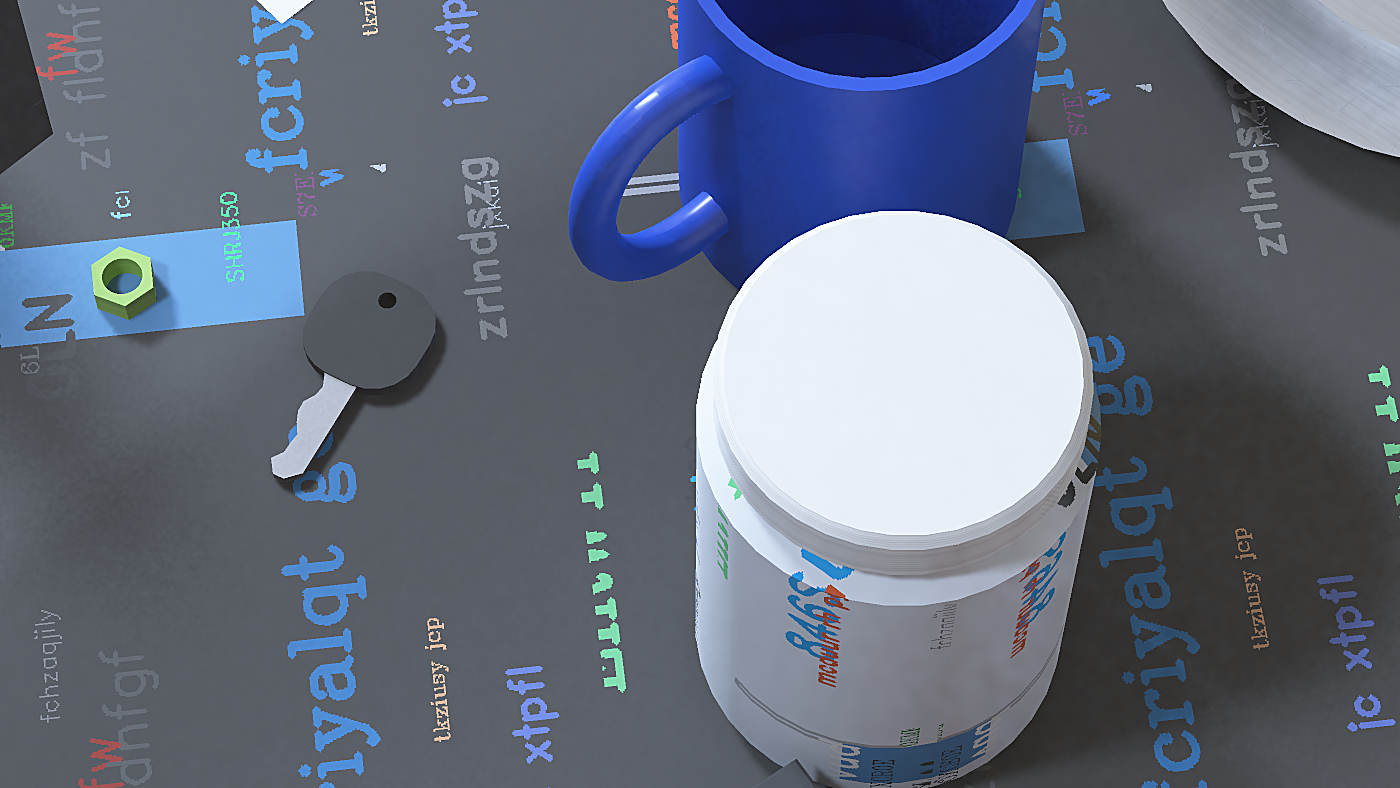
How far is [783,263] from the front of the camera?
2.527 feet

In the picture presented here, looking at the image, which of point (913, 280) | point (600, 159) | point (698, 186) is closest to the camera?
point (913, 280)

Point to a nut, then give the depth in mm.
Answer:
(119,266), 903 mm

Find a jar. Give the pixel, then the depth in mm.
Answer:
(891, 498), 749 mm

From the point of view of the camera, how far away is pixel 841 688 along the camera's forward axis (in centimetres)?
79.9

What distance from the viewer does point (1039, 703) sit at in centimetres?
85.2

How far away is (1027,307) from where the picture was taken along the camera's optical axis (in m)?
0.77

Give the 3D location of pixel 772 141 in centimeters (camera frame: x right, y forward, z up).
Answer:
(1.5, 83.9, 5.1)

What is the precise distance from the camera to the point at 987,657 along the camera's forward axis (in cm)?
79.4

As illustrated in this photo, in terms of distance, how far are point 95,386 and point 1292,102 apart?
0.27m

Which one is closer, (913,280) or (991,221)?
(913,280)

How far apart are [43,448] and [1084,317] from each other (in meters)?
0.23

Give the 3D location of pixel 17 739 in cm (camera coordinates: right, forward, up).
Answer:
(-14.1, 85.7, -7.1)

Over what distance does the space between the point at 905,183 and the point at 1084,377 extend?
10.0 cm

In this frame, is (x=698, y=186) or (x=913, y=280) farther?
(x=698, y=186)

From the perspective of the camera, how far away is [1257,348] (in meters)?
0.90

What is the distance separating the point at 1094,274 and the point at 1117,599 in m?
0.08

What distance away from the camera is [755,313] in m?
0.77

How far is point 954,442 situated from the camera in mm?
754
